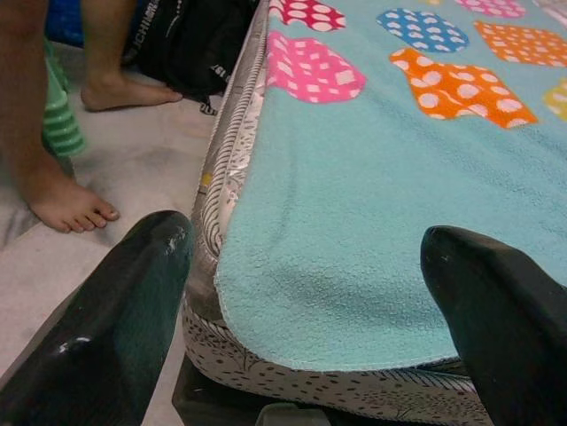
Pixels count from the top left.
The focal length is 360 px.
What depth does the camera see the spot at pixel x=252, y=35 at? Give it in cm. It's about 48.0 cm away.
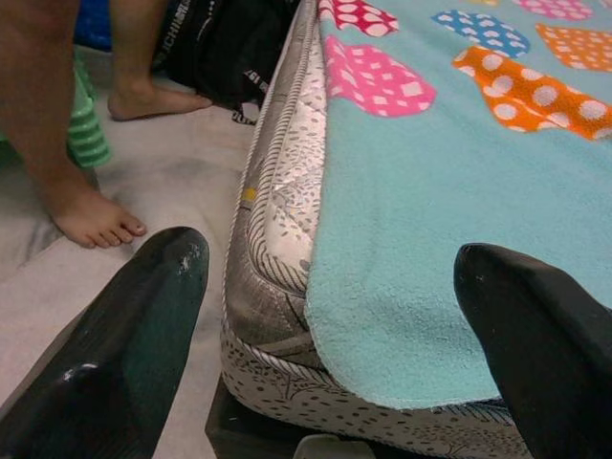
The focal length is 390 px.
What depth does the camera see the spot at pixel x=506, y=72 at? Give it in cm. It's about 40.4 cm away.
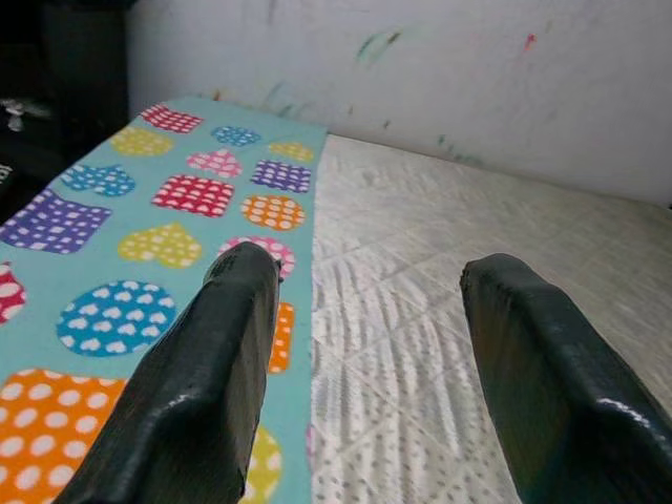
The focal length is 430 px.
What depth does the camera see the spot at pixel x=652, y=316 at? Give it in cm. It's about 85.9 cm away.
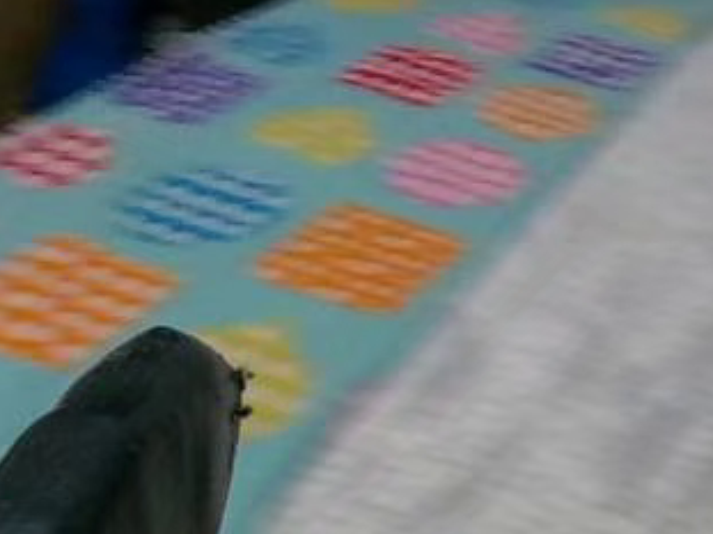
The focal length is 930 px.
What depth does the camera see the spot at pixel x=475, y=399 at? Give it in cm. It's about 62.5 cm away.
